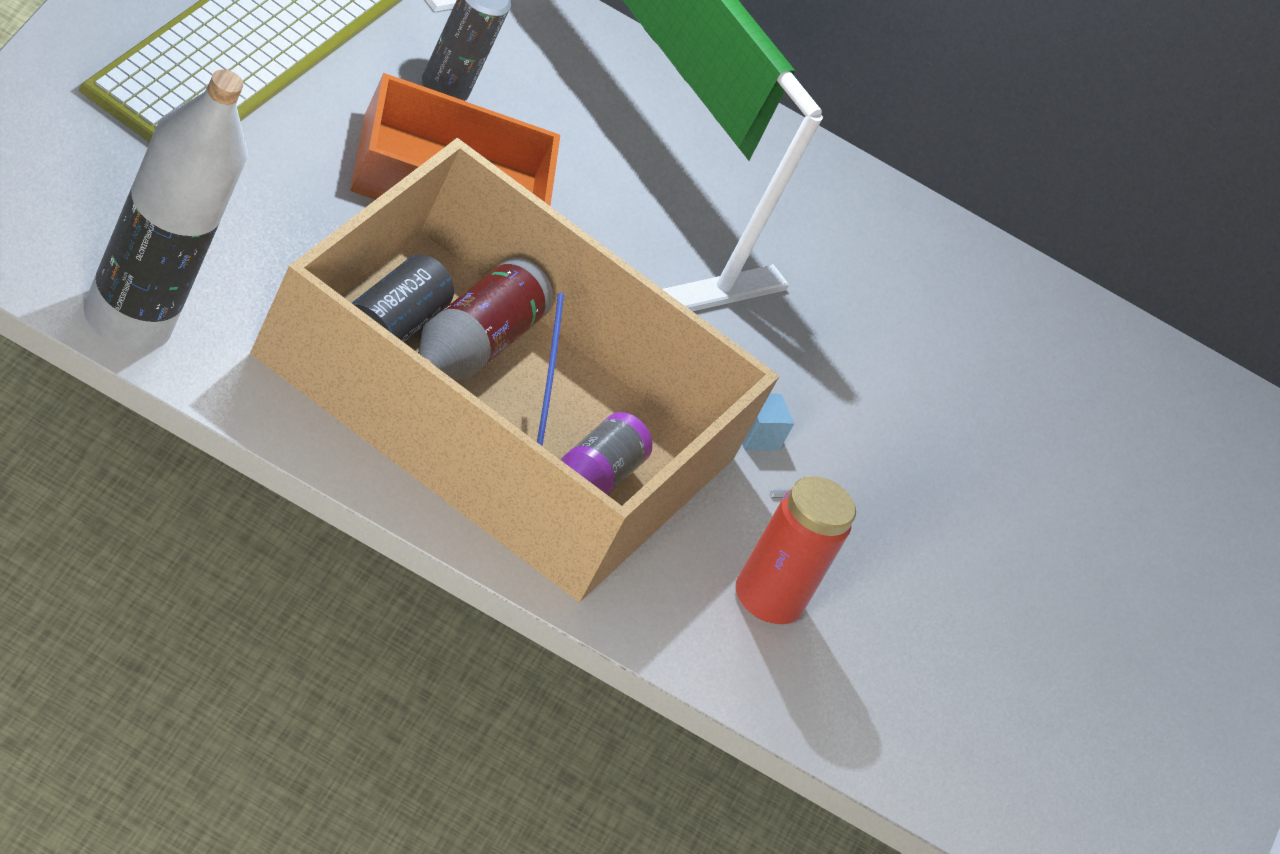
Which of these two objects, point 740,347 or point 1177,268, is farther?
point 1177,268

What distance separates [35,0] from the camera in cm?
614.2

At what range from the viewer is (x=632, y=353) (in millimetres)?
4707

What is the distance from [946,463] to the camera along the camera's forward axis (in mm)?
4832

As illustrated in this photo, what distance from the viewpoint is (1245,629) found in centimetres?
482.4

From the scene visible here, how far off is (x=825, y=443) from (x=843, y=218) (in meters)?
0.356

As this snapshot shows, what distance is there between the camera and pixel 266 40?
191.94 inches

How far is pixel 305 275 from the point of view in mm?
4485

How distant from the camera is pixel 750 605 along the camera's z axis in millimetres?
4558

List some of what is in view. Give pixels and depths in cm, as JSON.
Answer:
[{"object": "bottle", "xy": [169, 219], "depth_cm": 439.4}, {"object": "can", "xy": [464, 46], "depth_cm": 487.8}]

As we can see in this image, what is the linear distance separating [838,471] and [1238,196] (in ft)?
1.874

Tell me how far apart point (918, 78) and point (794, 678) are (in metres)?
0.824

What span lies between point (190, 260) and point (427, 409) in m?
0.261

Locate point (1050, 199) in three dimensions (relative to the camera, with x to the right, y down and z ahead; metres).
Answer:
(0.437, -0.242, 5.093)

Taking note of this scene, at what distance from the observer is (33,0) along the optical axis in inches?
241.77

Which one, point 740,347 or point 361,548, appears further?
point 361,548

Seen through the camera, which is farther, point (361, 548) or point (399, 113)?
point (361, 548)

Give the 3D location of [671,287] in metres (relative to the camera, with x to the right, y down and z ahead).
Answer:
(0.032, -0.141, 4.845)
